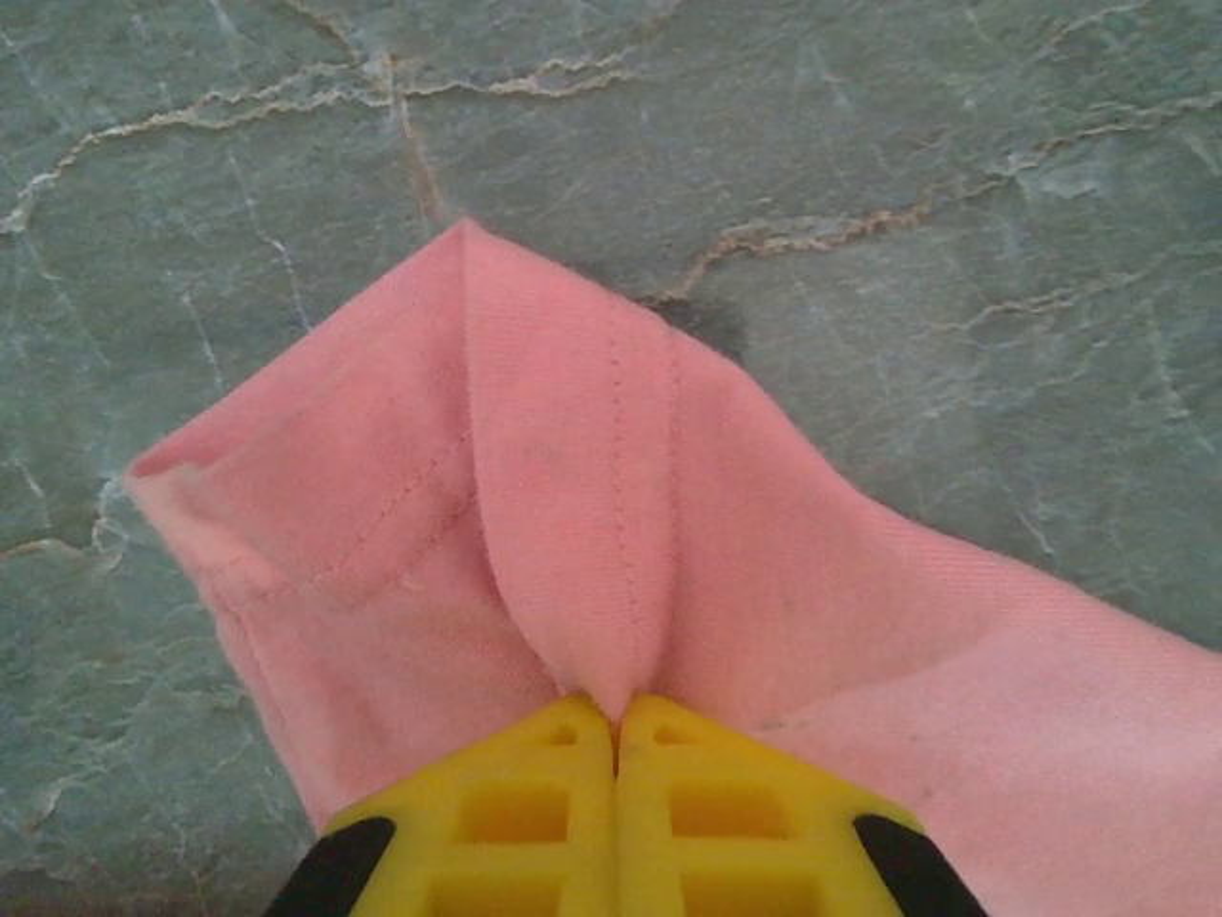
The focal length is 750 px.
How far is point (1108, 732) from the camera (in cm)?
9.4
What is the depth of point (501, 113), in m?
0.09
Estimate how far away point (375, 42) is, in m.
0.09
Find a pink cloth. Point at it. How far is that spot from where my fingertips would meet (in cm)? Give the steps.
Where the fingertips would meet: at (621, 733), depth ~ 9.3 cm
Pink cloth: at (499, 495), depth ~ 9.1 cm
Forward = object depth - fingertip depth = 9.1 - 9.3 = -0.2 cm
Right of the fingertips ~ -1.5 cm
Down from the fingertips ~ -3.0 cm
Total distance = sqrt(forward**2 + right**2 + down**2) = sqrt((-0.2)**2 + (-1.5)**2 + (-3.0)**2) = 3.4 cm
